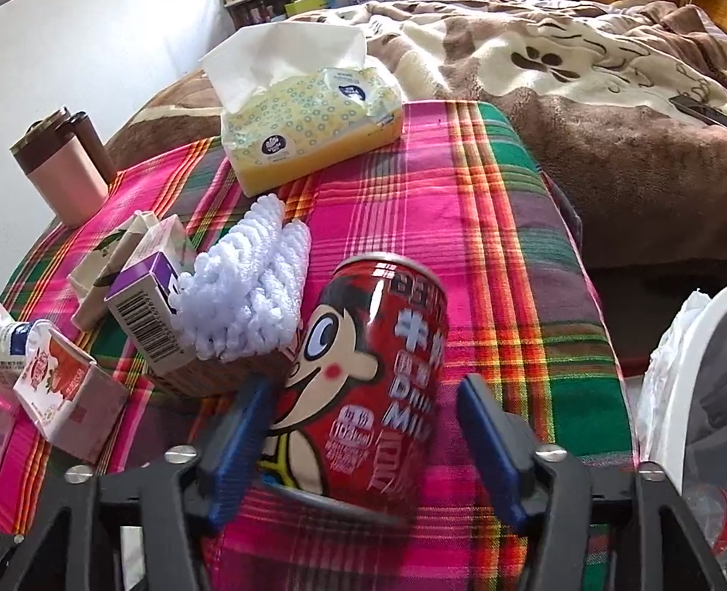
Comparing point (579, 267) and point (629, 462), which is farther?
point (579, 267)

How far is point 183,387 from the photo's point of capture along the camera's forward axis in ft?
0.501

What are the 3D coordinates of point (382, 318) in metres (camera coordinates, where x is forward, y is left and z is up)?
(0.113, -0.006, -0.007)

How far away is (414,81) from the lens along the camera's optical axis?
0.482 meters

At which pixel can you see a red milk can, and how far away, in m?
[369, 378], 0.104 m

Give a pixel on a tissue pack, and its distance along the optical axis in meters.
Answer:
(308, 131), 0.233 meters

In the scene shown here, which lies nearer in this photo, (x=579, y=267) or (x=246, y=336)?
(x=246, y=336)

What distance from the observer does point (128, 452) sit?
5.85 inches

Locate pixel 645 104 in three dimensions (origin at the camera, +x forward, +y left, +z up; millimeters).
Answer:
(389, -439, 293)

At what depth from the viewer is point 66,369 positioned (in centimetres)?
14.9

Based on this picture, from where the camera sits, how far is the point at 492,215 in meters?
0.199

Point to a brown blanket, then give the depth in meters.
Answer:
(639, 90), 0.430 meters

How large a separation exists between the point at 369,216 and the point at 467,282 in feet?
0.249

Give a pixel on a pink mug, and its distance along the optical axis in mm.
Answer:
(59, 174), 286 mm

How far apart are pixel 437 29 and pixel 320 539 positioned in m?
0.857

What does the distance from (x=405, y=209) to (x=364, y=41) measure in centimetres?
15.3

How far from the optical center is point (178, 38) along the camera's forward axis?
1.377 metres

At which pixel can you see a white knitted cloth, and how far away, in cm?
(243, 298), 10.7 cm

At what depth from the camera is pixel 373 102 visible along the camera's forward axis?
244mm

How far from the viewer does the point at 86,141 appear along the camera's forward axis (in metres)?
0.280

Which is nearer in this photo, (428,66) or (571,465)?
(571,465)

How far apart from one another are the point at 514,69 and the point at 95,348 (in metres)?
0.645

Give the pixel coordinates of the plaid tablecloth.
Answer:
[458,226]
